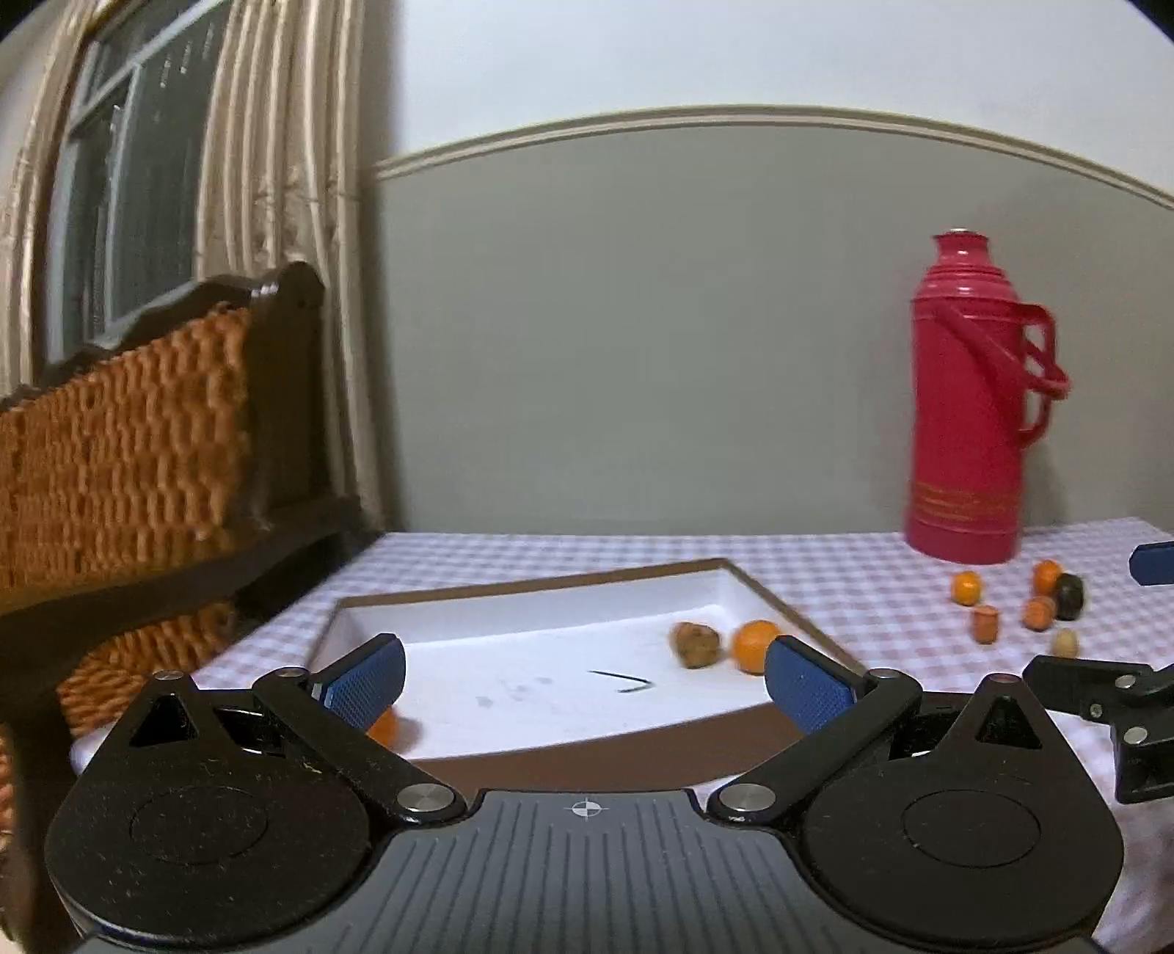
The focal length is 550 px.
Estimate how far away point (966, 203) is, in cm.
52.1
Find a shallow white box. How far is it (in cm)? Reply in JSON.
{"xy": [528, 610], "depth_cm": 43.7}
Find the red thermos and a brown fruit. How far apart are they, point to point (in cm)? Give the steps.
Red thermos: pixel (968, 404), depth ≈ 46.7 cm
Brown fruit: pixel (695, 644), depth ≈ 36.7 cm
Difference across the image ≈ 38.4 cm
Depth difference = 46.7 − 36.7 = 10.0 cm
Total distance = √(difference across the image² + depth difference²) = √(38.4² + 10.0²) = 39.7 cm
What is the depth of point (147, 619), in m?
0.35
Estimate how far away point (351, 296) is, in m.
0.68
